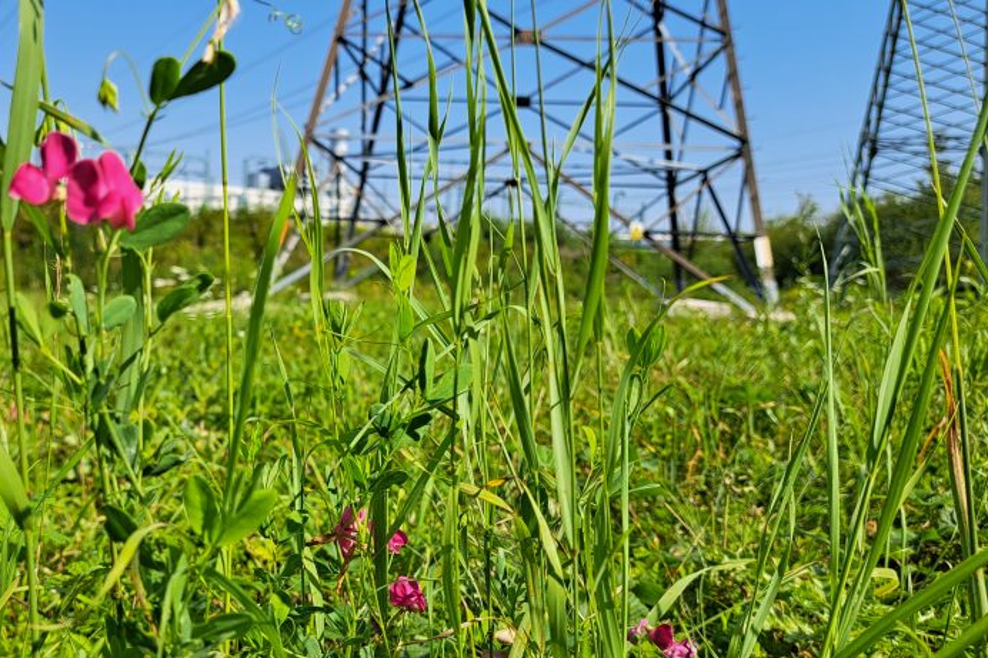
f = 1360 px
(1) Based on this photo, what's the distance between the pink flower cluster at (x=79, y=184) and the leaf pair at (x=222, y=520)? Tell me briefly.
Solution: Somewhere around 4.4 in.
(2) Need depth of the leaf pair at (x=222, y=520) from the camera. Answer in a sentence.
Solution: Its depth is about 16.6 in.
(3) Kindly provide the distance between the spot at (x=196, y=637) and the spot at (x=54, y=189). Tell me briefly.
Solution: Just about 5.8 in.
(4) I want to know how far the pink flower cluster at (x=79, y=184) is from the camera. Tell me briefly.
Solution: Close to 16.3 in.
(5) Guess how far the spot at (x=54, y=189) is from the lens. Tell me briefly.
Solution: Close to 16.2 in.
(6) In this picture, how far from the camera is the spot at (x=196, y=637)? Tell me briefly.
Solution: Roughly 17.3 in from the viewpoint.
